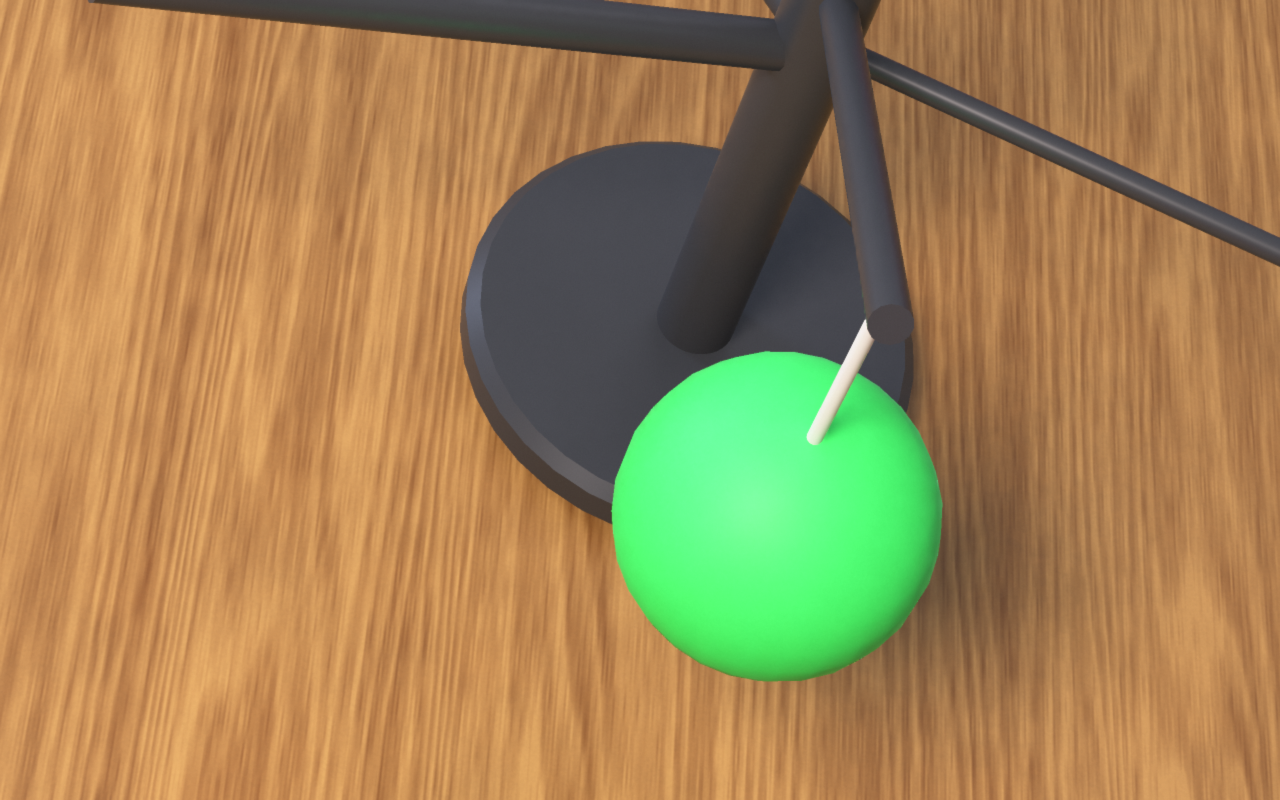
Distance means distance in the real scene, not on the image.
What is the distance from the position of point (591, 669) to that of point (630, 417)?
0.199ft

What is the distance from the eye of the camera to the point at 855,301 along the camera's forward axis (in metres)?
0.736

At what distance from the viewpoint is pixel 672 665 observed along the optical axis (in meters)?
0.689

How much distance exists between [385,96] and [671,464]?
22.5 centimetres

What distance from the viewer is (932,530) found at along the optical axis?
56.9 centimetres

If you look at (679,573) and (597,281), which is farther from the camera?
(597,281)

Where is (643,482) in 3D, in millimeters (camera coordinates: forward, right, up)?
(565, 1, -15)

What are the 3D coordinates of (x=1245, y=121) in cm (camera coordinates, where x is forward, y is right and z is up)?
(81.3, 16.1, 7.4)

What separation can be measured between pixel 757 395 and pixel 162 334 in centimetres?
19.7

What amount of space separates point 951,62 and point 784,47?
18.3cm

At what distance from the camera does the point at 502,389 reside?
70.2cm

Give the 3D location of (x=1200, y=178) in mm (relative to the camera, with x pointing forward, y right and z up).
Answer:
(799, 146, 58)

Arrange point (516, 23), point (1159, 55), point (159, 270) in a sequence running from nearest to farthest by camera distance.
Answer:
point (516, 23)
point (159, 270)
point (1159, 55)

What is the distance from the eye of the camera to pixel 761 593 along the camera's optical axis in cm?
55.3

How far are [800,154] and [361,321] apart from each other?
12.4 centimetres

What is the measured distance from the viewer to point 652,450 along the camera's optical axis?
56.6 cm

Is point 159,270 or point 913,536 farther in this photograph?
point 159,270

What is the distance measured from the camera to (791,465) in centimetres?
55.2

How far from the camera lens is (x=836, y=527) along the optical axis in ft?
1.810

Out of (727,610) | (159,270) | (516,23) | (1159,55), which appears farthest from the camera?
(1159,55)

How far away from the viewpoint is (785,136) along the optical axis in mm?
647

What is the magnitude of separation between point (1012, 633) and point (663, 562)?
17.5 cm
